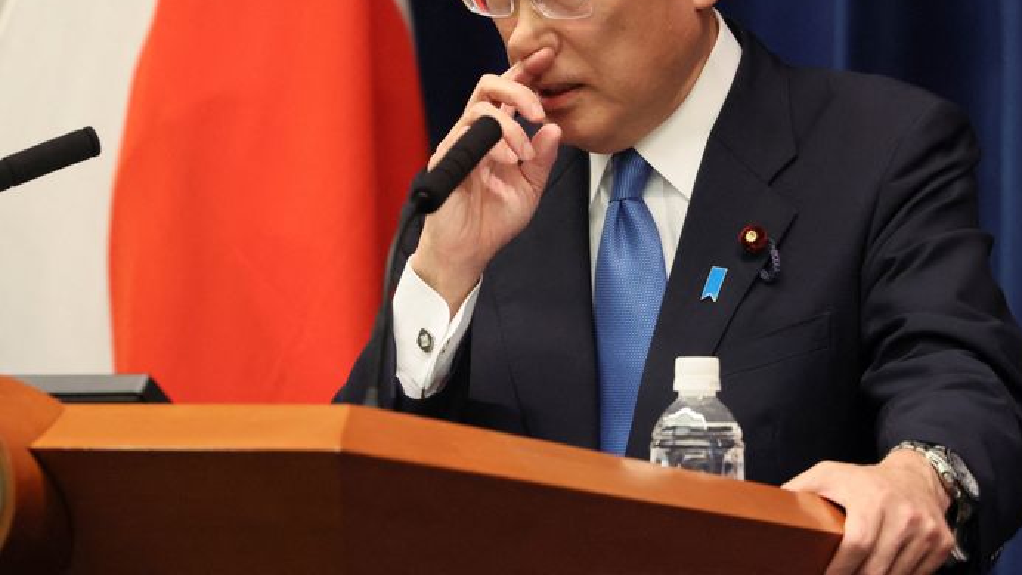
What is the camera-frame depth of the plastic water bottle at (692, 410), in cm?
977.5
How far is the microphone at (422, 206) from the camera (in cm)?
951.4
